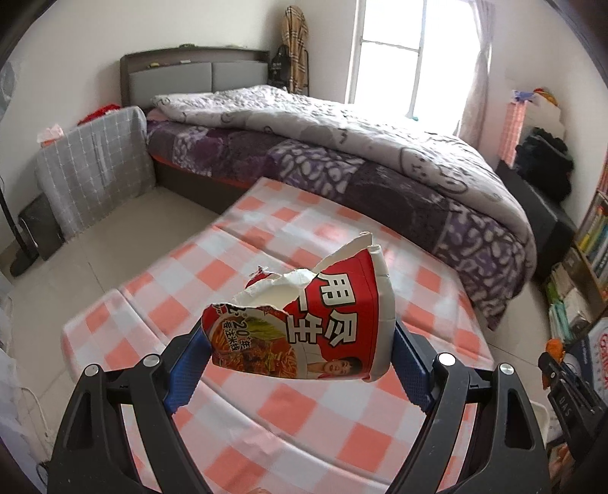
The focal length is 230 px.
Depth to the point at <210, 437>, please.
199 millimeters

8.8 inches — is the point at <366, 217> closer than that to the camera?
No

